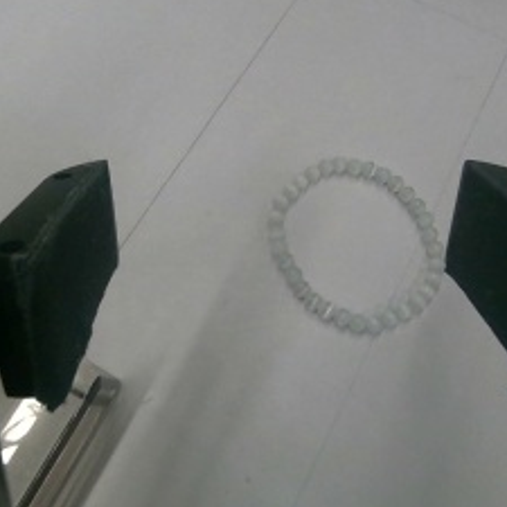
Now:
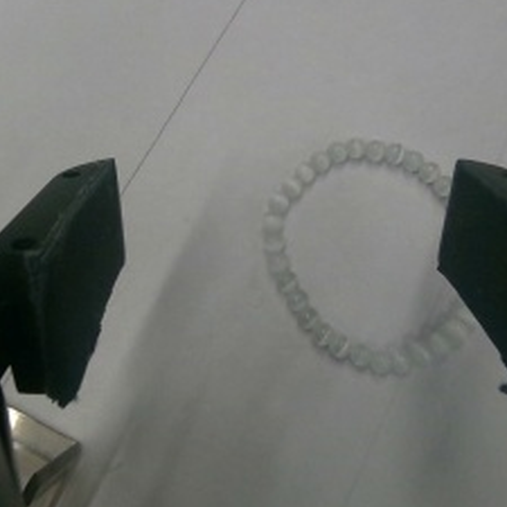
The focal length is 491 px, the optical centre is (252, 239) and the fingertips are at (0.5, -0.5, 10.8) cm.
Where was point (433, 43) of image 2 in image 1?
[399, 90]
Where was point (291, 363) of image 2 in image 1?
[287, 323]
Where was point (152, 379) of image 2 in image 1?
[177, 333]
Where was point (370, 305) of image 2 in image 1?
[350, 280]
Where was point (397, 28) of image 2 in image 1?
[372, 78]
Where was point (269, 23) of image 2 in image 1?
[275, 72]
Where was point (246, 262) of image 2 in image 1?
[254, 246]
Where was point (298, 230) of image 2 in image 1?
[295, 223]
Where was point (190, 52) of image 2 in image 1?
[215, 91]
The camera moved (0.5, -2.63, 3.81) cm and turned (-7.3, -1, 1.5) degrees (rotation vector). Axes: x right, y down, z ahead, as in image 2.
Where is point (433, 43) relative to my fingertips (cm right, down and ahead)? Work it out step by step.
In image 1: (399, 90)
Lens distortion: small
Without the rotation = (399, 90) rotated by (7.3, 1, -1.5) degrees = (411, 13)
Disparity in y = 13 − 43 = -30 px
Pixels from centre = 13 − 239 = -226 px
Depth = (focal length × move down − pixels from centre × move ahead) / disparity = (491 × (-2.63) − (-226) × 3.81) / (-30) = (-1291.33 − (-861.06)) / (-30) = -430.27 / (-30) = 14.3 cm
Right of the camera = (x − centre x) × depth / focal length = (433 − 252) × 14.3 / 491 = 5.3 cm
Down from the camera = (y − centre y) × depth / focal length = (43 − 239) × 14.3 / 491 = -5.7 cm
Offset = (right, down, depth) − fingertips = (5.3, -5.7, 14.3) − (0.5, -0.5, 10.8) = (4.8, -5.2, 3.5) cm
Between the fingers? no
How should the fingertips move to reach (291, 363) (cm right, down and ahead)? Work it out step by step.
In image 1: (287, 323)
Lens distortion: small
Without the rotation = (287, 323) rotated by (7.3, 1, -1.5) degrees = (296, 259)
Disparity in y = 259 − 363 = -104 px
Pixels from centre = 259 − 239 = 20 px
Depth = (focal length × move down − pixels from centre × move ahead) / disparity = (491 × (-2.63) − 20 × 3.81) / (-104) = (-1291.33 − 76.2) / (-104) = -1367.53 / (-104) = 13.1 cm
Right of the camera = (x − centre x) × depth / focal length = (291 − 252) × 13.1 / 491 = 1.0 cm
Down from the camera = (y − centre y) × depth / focal length = (363 − 239) × 13.1 / 491 = 3.3 cm
Offset = (right, down, depth) − fingertips = (1.0, 3.3, 13.1) − (0.5, -0.5, 10.8) = (0.5, 3.8, 2.3) cm
Between the fingers? no
